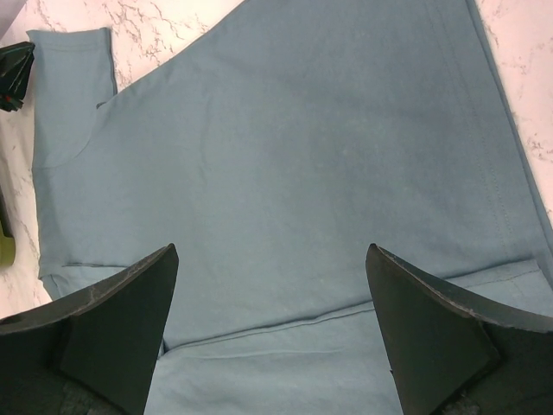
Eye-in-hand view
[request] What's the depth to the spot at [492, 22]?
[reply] 21.8 centimetres.
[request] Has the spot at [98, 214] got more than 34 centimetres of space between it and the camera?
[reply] Yes.
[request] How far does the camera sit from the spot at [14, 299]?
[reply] 65.6 centimetres.
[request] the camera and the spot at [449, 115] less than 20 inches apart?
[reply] Yes.
